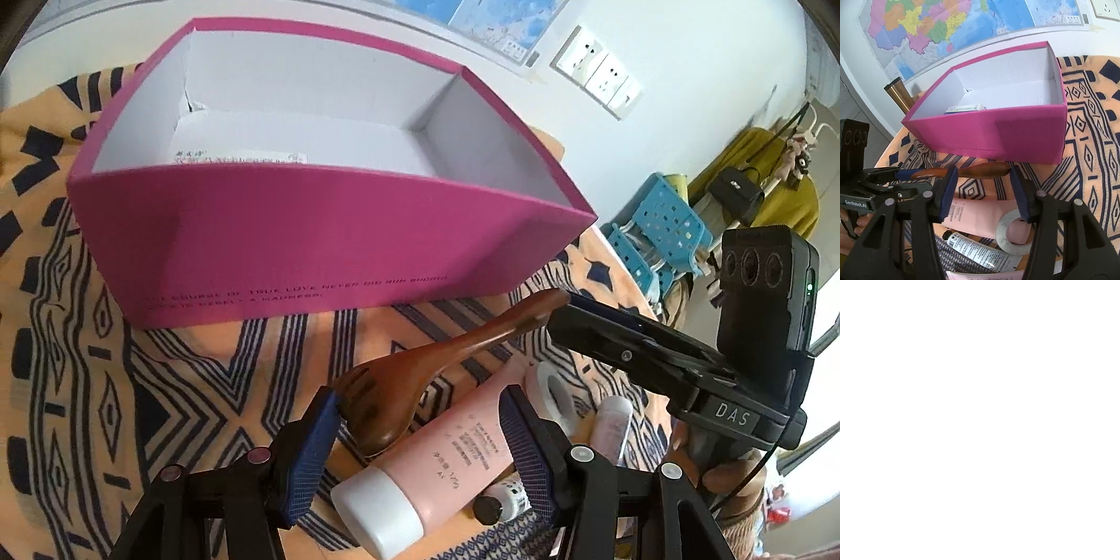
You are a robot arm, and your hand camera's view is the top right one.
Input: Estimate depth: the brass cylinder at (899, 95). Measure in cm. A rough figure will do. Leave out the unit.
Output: 44
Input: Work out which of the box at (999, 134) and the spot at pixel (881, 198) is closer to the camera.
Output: spot at pixel (881, 198)
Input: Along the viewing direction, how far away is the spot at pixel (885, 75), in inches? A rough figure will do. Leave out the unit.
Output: 23
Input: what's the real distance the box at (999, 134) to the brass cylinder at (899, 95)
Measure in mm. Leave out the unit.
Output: 486
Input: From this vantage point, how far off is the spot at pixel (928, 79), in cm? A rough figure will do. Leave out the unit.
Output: 50
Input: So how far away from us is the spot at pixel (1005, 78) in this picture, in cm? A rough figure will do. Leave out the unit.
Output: 33
